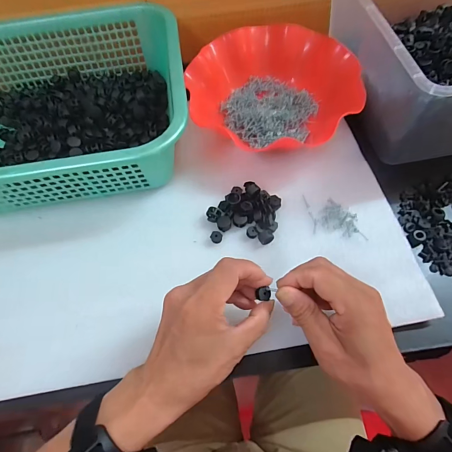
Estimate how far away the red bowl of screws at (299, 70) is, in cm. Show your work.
Opposite edges: (185, 87), (365, 87)
Physical span ≈ 25.2 cm
Apparent span = 365 − 185 = 180 px
Focal length ≈ 310 px
Depth = focal length × physical span ÷ apparent span = 310 × 25.2 ÷ 180 = 43.4 cm
